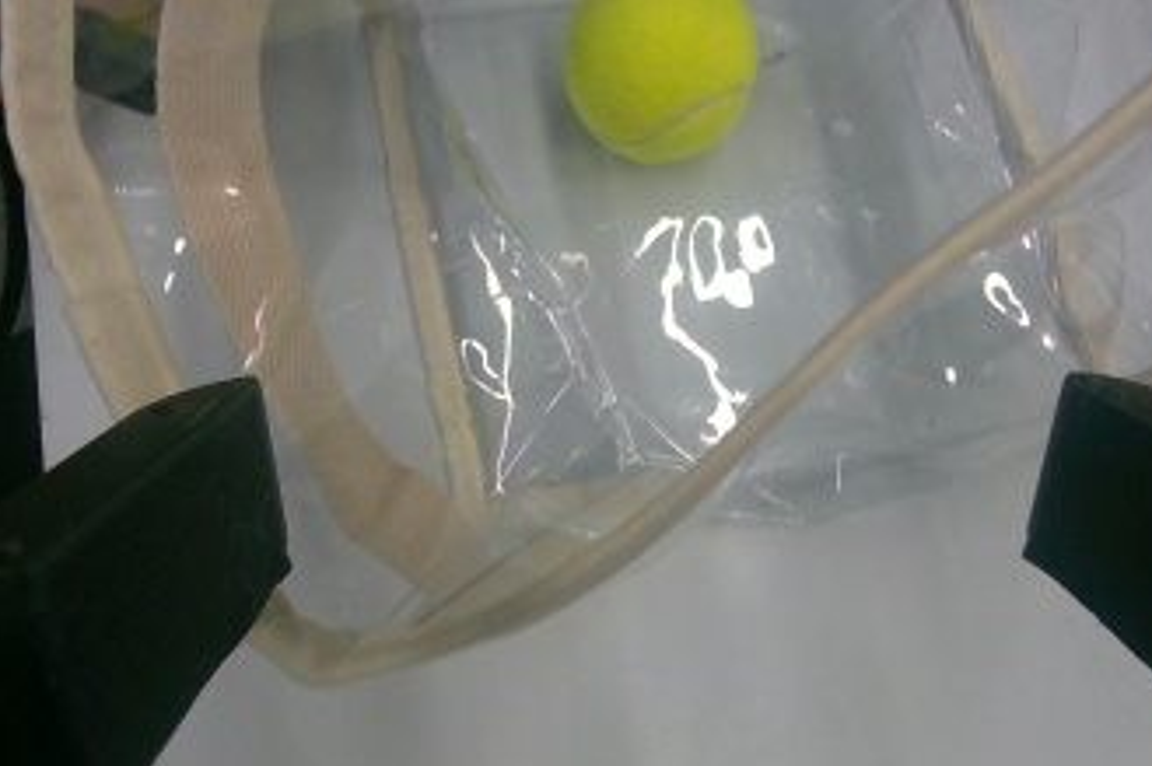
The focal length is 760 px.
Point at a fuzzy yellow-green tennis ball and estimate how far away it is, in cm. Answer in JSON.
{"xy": [660, 50], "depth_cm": 23.8}
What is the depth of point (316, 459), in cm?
15.3
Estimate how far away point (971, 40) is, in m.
0.310
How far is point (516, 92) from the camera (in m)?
0.303
